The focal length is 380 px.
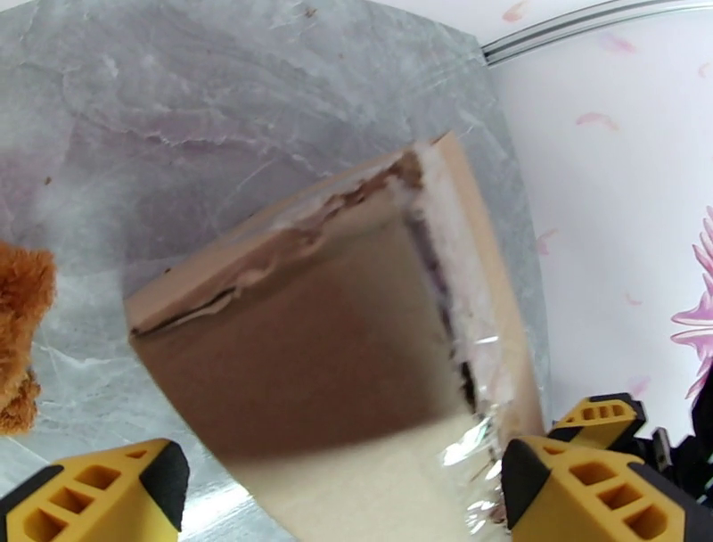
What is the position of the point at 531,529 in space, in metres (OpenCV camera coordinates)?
(0.047, 0.063, 0.069)

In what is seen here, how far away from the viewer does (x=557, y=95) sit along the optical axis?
19.14 inches

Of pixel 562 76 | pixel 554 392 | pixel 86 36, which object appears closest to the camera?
pixel 86 36

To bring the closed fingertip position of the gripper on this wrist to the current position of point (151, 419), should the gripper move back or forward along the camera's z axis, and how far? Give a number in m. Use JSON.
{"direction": "forward", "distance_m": 0.116}

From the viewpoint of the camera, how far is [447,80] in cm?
41.8

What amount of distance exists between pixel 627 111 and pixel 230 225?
0.587 metres

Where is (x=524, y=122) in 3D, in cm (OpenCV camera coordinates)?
(30.5, -26.9, 54.8)

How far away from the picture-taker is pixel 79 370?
18.0cm

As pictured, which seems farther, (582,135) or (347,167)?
(582,135)

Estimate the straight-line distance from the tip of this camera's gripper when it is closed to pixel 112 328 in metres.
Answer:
0.183

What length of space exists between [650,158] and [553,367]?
429 millimetres

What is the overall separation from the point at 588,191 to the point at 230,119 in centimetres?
54.6

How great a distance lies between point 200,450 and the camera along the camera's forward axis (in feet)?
0.736

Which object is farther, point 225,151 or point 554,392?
point 554,392

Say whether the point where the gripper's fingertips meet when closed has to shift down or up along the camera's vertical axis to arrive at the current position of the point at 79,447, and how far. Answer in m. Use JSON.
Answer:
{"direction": "down", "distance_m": 0.060}

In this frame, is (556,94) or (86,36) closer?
(86,36)

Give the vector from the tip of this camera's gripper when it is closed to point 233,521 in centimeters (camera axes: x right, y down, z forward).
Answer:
(-9.1, 13.7, 14.1)

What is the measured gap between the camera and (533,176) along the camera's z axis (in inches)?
22.39

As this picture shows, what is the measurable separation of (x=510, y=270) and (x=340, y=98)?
1.049 feet

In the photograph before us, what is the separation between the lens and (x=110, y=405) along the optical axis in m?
0.190

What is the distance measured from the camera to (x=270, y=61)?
26.8 centimetres

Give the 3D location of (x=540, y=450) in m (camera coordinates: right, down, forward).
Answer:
(0.049, 0.043, 0.077)

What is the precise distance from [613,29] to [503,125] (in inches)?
11.16

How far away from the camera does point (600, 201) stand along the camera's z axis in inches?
19.37

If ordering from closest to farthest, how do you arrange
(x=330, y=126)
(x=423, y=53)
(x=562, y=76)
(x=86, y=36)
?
(x=86, y=36) → (x=330, y=126) → (x=423, y=53) → (x=562, y=76)

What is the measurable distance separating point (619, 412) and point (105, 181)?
1.195ft

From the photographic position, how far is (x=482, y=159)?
1.476 feet
